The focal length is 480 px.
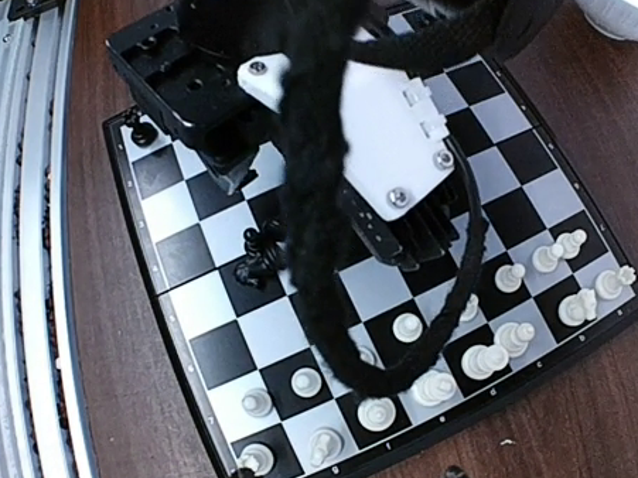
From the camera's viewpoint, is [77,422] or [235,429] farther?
[77,422]

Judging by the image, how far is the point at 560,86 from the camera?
1.052 ft

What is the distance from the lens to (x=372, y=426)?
0.782ft

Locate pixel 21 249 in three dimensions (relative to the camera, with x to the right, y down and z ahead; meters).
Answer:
(-0.221, 0.008, 0.311)

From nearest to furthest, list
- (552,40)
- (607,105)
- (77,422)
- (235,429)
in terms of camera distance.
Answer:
1. (235,429)
2. (77,422)
3. (607,105)
4. (552,40)

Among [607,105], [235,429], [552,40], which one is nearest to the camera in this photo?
[235,429]

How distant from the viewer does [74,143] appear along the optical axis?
1.105 ft

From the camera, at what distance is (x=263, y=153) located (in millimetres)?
298

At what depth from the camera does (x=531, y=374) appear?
0.243m

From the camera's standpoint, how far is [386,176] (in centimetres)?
15.6

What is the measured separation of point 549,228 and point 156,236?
0.242 metres

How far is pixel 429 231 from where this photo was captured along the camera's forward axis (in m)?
0.165

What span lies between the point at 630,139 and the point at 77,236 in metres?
0.410

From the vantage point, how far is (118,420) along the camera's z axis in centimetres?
26.8

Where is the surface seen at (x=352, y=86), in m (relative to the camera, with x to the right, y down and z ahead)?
(0.011, -0.052, 0.158)

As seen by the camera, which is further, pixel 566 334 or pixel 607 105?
pixel 607 105

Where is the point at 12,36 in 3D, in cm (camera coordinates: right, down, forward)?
(-31.0, -20.1, 38.5)

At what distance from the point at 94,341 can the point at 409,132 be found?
0.240 meters

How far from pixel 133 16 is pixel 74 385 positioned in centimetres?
31.0

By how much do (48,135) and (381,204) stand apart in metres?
0.315

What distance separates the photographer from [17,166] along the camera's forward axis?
13.32 inches

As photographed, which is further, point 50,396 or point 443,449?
point 50,396

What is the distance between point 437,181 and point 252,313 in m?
0.144
